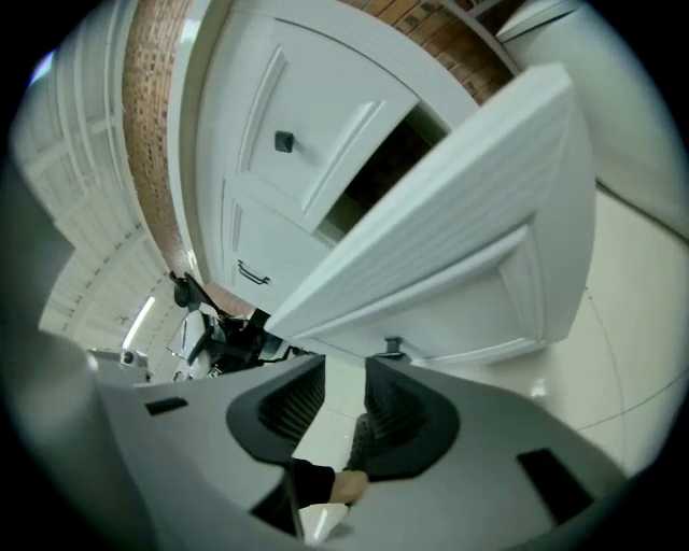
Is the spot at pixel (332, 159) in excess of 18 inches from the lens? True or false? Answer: False
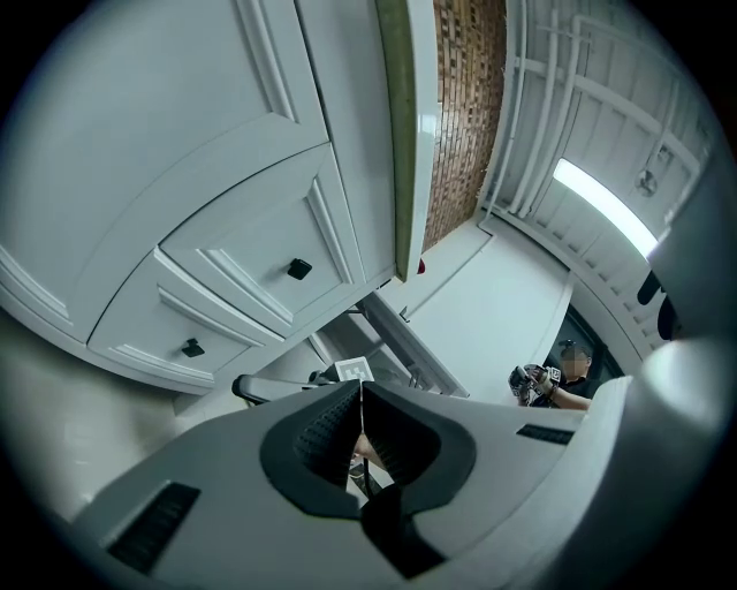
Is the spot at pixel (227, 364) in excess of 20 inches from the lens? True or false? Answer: False
